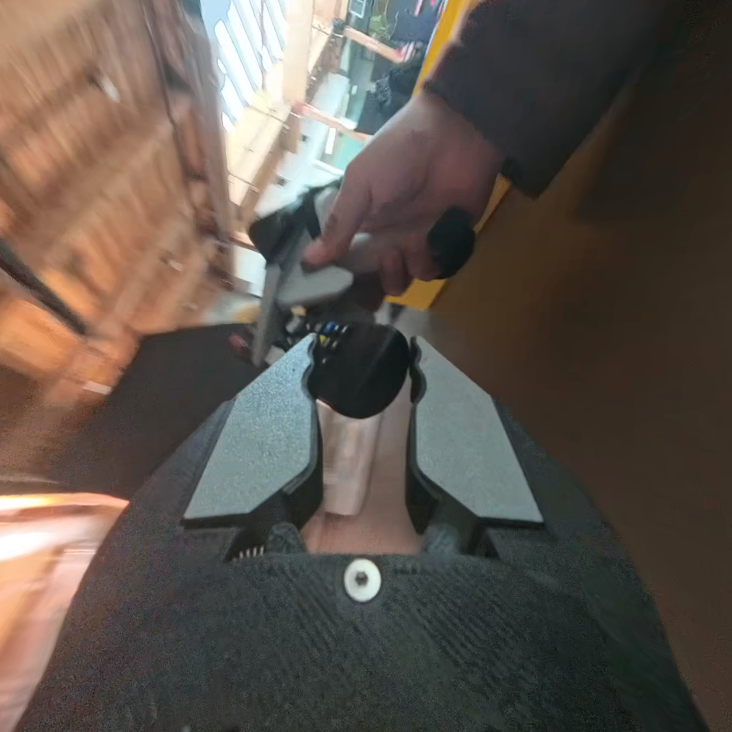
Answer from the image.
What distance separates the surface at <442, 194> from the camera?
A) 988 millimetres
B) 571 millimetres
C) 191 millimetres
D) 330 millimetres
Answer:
C) 191 millimetres
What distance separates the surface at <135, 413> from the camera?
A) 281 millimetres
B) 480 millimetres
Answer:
B) 480 millimetres
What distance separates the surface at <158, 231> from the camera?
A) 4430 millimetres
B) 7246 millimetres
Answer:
A) 4430 millimetres
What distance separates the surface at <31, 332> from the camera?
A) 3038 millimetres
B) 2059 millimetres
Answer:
A) 3038 millimetres
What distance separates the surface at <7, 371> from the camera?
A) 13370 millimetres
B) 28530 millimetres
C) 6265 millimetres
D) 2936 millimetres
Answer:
D) 2936 millimetres
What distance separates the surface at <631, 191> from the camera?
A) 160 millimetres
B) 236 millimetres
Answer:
A) 160 millimetres
